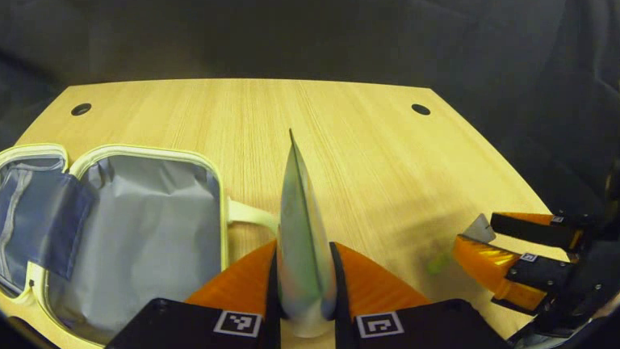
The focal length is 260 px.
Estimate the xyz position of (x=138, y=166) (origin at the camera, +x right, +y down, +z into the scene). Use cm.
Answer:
(-24.0, -0.4, 30.6)

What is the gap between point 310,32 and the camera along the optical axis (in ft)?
1.710

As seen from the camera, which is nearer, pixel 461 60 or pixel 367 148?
pixel 367 148

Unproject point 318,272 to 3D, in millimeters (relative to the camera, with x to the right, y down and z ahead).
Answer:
(3, 45, 98)

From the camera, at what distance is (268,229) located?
0.326 metres

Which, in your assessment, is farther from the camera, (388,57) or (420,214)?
(388,57)

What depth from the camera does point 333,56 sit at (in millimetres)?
599

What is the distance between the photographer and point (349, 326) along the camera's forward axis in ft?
0.242

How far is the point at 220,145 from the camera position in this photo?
0.436m

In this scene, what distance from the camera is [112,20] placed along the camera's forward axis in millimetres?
345

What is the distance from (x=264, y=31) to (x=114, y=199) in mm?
495

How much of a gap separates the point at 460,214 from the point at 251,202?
13.62 inches

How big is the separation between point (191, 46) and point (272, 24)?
0.656ft

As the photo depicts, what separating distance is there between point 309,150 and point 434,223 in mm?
258

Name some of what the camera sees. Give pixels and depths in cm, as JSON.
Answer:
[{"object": "wooden table", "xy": [307, 114], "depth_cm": 54.4}, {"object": "suitcase", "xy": [114, 235], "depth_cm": 25.9}, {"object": "flat-ended tube", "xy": [303, 243], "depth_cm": 10.6}]

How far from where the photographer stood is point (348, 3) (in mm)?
459

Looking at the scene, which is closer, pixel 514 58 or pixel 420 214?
pixel 420 214

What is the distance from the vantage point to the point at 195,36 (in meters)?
0.464
